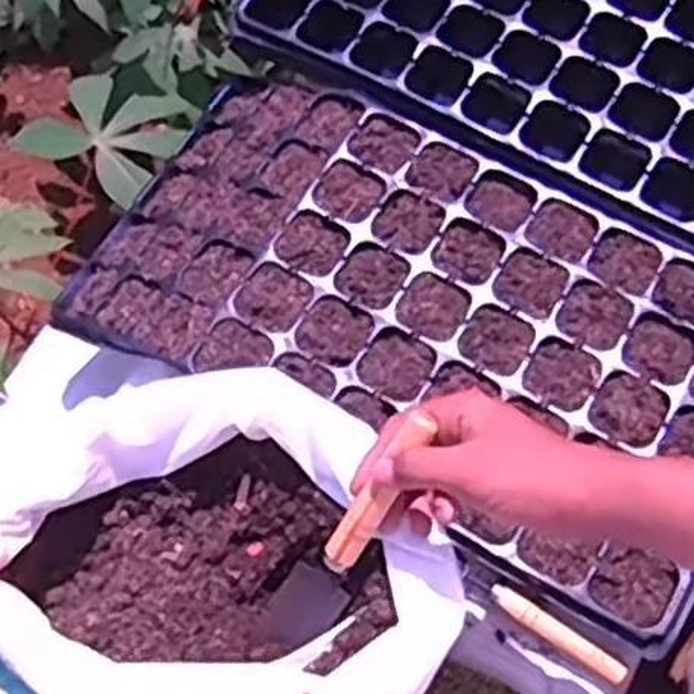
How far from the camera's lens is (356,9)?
82.9 centimetres

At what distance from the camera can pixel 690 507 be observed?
0.477 meters

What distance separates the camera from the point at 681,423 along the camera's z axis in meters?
0.675

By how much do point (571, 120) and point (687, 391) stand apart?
0.763 feet

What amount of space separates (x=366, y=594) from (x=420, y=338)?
0.212m

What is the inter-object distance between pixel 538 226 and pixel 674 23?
20.9 centimetres

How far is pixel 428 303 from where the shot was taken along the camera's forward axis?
2.391ft

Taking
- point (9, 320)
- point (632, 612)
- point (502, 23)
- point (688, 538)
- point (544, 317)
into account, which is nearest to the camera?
point (688, 538)

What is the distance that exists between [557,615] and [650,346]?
0.639 feet

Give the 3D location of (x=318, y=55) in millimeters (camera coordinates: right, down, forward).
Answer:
(-23, -238, 816)

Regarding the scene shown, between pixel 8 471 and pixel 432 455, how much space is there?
46.4cm

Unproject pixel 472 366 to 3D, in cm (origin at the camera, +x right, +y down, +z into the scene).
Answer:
(8.9, 1.3, 70.7)

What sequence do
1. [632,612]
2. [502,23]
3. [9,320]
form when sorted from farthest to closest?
[9,320] > [502,23] > [632,612]

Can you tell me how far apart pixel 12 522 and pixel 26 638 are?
5.9cm

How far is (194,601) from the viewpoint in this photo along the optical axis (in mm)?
578

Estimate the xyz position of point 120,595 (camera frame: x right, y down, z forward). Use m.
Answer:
(-0.124, 0.137, 0.574)

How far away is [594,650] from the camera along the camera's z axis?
0.648 metres

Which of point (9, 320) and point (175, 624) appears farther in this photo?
point (9, 320)

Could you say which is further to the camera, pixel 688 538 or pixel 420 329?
pixel 420 329

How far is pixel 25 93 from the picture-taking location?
1647 millimetres

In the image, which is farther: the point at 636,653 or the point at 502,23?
the point at 502,23

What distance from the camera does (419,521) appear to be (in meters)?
0.562

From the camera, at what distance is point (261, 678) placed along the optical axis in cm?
54.1
